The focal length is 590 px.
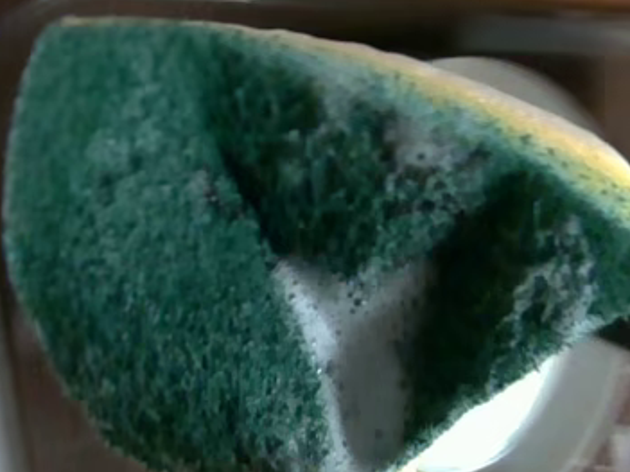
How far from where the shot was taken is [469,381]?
0.072 m

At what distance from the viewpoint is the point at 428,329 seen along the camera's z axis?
0.074 m

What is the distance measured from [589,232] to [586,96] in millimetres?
260

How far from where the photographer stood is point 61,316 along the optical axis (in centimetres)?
7.4

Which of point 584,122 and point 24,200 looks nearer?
point 24,200

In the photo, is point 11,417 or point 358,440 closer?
point 358,440

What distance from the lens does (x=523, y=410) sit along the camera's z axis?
0.876ft

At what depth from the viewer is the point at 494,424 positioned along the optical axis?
25.8 centimetres

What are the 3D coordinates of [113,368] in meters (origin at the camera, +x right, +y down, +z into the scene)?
(-0.026, 0.017, 0.074)

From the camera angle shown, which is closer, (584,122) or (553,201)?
(553,201)

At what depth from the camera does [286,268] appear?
0.074 m

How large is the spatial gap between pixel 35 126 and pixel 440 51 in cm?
21.0

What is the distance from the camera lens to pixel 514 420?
0.264m

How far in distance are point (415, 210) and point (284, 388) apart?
0.027m

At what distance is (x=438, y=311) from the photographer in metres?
0.074

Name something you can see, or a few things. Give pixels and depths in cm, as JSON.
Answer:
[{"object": "soapy sponge", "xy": [280, 248], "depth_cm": 7.4}]

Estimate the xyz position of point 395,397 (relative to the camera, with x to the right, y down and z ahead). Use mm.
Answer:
(10, 20, 73)
